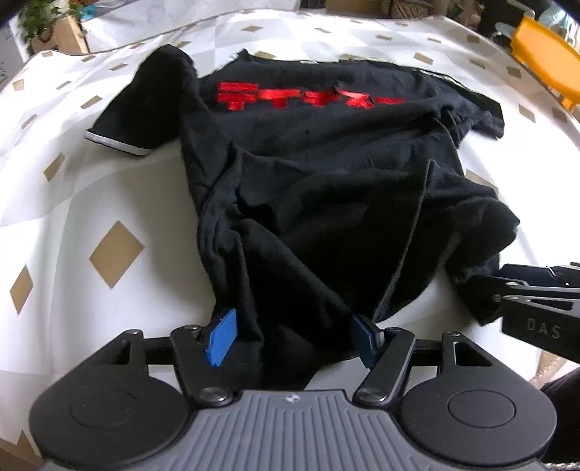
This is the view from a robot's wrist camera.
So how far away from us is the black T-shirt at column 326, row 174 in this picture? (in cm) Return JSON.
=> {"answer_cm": 18.8}
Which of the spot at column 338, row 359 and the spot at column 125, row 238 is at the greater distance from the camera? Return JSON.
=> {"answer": "spot at column 125, row 238"}
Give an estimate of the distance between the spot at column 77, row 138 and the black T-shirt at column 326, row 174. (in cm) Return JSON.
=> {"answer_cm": 36.6}
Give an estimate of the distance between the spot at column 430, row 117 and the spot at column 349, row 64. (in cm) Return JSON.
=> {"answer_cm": 13.9}
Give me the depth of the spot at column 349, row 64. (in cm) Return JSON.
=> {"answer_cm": 29.0}
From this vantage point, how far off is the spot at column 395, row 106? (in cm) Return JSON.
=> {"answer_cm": 23.2}
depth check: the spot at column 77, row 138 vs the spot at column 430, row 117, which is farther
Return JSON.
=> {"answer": "spot at column 77, row 138"}
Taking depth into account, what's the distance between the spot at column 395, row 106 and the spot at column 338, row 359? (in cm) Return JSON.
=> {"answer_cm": 24.0}
